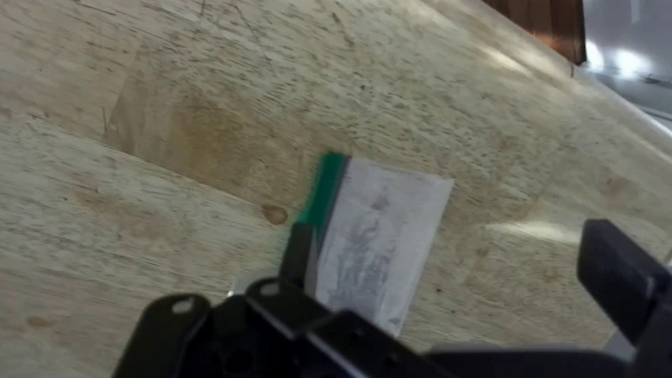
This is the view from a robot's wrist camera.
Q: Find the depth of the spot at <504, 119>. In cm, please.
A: 31.8
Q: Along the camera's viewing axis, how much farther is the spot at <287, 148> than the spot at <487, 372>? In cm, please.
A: 21.1
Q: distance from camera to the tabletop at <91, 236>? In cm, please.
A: 30.0
